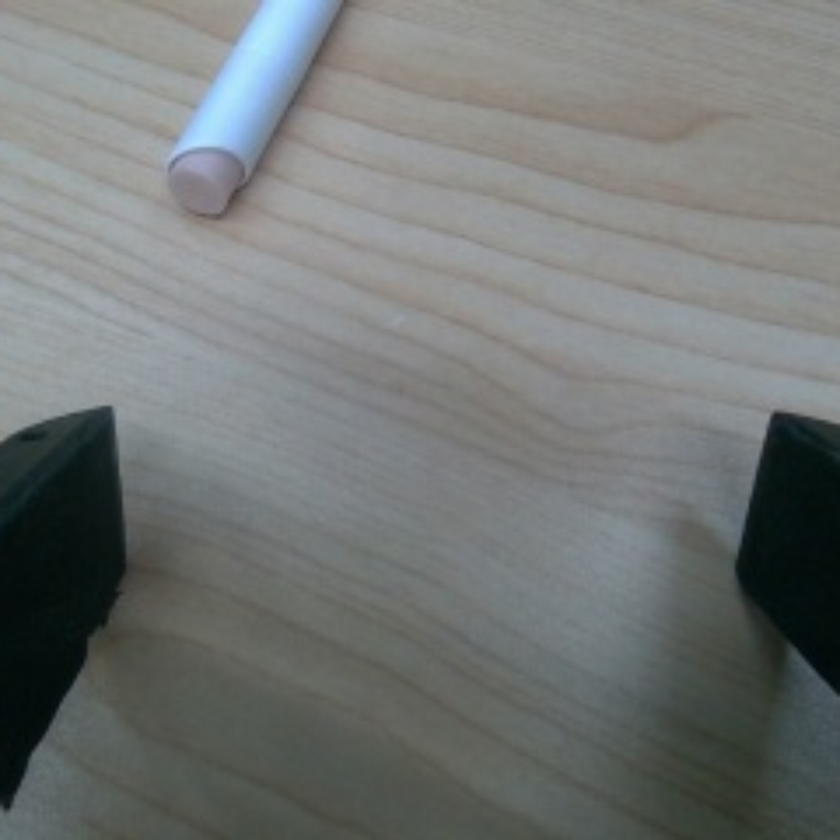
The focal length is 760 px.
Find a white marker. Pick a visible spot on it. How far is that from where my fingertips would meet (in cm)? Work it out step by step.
Where the fingertips would meet: pixel (416, 463), depth ≈ 11.2 cm
White marker: pixel (253, 96), depth ≈ 12.7 cm
Ahead = object depth − fingertip depth = 12.7 − 11.2 = 1.5 cm
Right of the fingertips ≈ -2.6 cm
Down from the fingertips ≈ -6.1 cm
Distance = √(ahead² + right² + down²) = √(1.5² + (-2.6)² + (-6.1)²) = 6.8 cm
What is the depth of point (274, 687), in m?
0.096
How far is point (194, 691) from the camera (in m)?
0.096
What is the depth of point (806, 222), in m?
0.130
